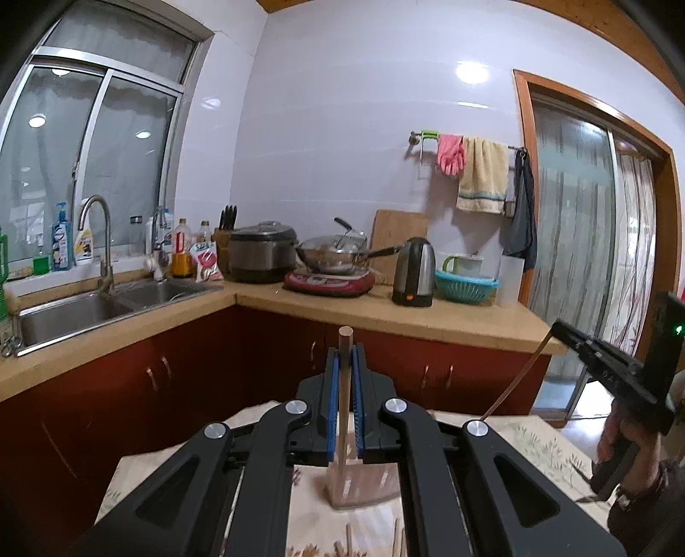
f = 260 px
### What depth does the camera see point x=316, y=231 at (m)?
About 1.370 meters.

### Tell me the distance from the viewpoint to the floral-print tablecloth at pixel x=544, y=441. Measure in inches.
About 16.5 inches.

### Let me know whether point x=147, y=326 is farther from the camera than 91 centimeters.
No.

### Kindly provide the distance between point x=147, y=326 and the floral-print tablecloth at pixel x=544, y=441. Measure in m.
About 1.045 meters.

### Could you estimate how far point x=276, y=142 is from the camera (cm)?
About 135.8 centimeters.

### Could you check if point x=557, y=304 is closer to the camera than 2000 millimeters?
Yes.

